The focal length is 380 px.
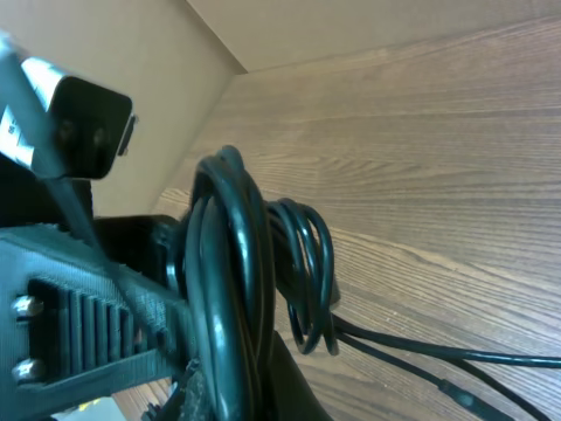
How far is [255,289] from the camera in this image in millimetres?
76

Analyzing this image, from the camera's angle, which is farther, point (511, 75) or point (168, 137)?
point (168, 137)

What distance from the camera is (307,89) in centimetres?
80.7

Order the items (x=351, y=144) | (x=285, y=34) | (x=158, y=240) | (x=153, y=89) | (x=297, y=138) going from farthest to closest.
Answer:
1. (x=153, y=89)
2. (x=285, y=34)
3. (x=297, y=138)
4. (x=351, y=144)
5. (x=158, y=240)

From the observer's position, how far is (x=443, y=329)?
1.359ft

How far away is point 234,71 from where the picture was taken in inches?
42.47

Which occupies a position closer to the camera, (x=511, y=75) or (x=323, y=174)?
(x=511, y=75)

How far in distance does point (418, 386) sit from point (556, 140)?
31.4 cm

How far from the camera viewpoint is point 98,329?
0.12 meters

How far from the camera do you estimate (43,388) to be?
116 millimetres

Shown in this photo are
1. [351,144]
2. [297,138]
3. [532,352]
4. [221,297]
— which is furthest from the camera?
[297,138]

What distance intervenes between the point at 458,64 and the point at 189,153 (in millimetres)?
658

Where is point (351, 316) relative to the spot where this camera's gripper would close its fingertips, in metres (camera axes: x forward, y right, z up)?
(0.389, 0.094, -0.099)

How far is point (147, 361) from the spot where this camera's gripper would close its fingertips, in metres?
0.04

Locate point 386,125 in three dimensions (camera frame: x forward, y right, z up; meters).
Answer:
(0.616, 0.168, 0.135)

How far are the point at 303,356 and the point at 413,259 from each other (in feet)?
0.61

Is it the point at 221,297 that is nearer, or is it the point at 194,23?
the point at 221,297

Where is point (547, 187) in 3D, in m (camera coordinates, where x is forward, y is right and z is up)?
(0.426, 0.288, 0.025)

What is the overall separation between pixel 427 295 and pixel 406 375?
91mm

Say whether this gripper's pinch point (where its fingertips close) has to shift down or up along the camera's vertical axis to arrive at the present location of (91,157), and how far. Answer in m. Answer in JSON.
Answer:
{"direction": "up", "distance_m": 0.058}

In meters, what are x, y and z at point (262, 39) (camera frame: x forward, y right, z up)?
(0.881, -0.043, 0.400)

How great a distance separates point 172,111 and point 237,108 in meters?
0.17

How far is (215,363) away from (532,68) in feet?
1.97

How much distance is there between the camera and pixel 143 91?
0.92m

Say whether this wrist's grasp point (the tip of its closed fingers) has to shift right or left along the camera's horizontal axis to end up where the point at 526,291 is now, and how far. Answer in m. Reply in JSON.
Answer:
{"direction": "right", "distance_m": 0.248}

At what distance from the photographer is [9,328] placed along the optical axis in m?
0.12

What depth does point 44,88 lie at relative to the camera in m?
0.14
